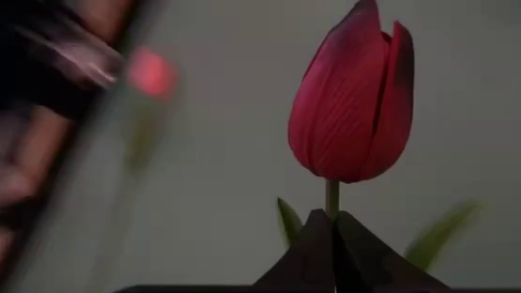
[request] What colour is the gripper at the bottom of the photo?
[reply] Black.
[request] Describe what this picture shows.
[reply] A red tulip, likely artificial, stands upright by the dark gripper against a plain greyish surface, with a blurry second flower and other out-of-focus shapes to the left.
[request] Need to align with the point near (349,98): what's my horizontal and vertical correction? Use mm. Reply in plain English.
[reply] To center the point near (349,98) on the tool axis, the gripper moves 2 mm right and 45 mm up.
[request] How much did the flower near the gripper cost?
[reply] Can't tell from the photo.
